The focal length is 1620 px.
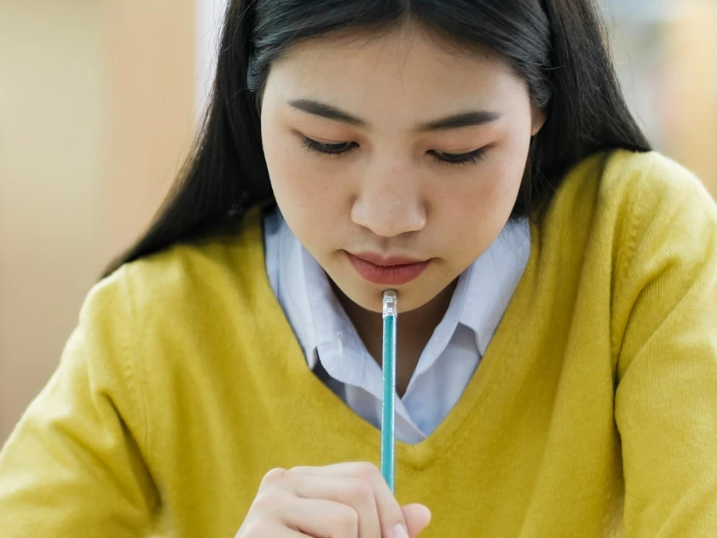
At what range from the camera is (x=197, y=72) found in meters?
2.38

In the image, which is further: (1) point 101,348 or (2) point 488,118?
(1) point 101,348

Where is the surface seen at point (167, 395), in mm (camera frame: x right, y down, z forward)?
(-145, 96, 1224)

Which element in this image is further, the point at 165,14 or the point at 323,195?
the point at 165,14

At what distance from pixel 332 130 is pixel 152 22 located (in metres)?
1.43

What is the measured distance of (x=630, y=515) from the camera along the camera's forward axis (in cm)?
114

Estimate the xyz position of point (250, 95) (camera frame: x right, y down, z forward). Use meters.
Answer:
(-0.08, -0.13, 1.19)

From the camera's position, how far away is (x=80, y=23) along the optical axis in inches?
302

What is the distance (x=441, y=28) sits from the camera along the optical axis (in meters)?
1.01

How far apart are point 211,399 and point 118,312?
10cm

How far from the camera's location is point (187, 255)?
1.28m

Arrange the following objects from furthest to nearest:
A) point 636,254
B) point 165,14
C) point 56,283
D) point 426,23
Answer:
point 56,283 > point 165,14 > point 636,254 > point 426,23

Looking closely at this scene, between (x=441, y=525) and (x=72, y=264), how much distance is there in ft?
22.4

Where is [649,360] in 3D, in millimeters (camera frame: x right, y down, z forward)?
(201, 64, 1159)

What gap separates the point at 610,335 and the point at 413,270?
0.20m

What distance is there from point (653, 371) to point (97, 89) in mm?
6663

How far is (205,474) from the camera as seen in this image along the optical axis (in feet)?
4.13

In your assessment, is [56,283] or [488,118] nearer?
[488,118]

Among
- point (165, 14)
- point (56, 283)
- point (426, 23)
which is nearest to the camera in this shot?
point (426, 23)

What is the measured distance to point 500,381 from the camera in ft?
3.94

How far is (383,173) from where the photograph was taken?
1010 mm

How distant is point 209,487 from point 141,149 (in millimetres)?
1216

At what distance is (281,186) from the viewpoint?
106 centimetres
